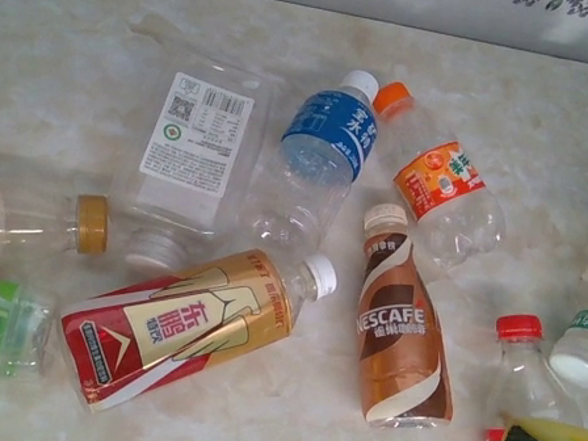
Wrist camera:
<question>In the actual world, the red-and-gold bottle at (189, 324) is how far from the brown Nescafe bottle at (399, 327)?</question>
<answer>approx. 5.6 inches</answer>
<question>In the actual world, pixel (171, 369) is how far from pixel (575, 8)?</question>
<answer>approx. 20.0 inches</answer>
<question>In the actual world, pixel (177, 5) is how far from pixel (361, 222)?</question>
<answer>approx. 9.9 inches</answer>
